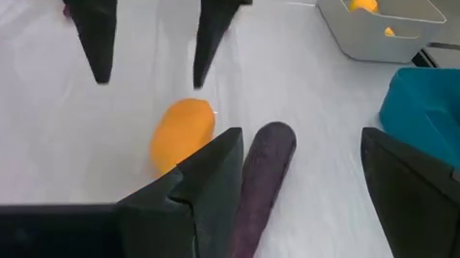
[request] Reading the image from right to left, which do you come to first, the eggplant @ 262,172 or the orange fruit @ 183,132?
[reply] the eggplant
[request] If the picture were mirrored vertically, on which side of the eggplant @ 262,172 would the orange fruit @ 183,132 show up, right or left?
[reply] left
